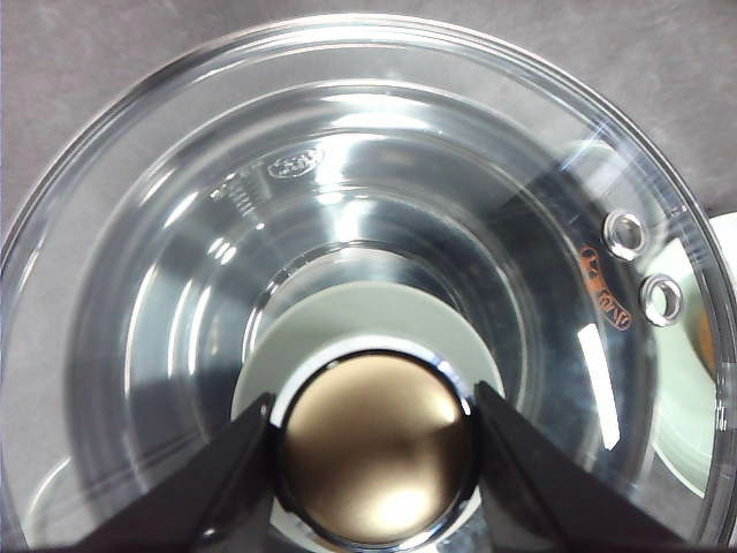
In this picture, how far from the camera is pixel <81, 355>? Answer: 19.1 centimetres
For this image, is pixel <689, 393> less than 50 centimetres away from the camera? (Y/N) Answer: Y
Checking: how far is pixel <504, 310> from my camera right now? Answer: 29.2 centimetres
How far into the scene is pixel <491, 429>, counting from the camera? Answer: 10.1 centimetres
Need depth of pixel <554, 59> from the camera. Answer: 39.1 centimetres
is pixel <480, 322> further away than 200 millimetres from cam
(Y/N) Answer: Y
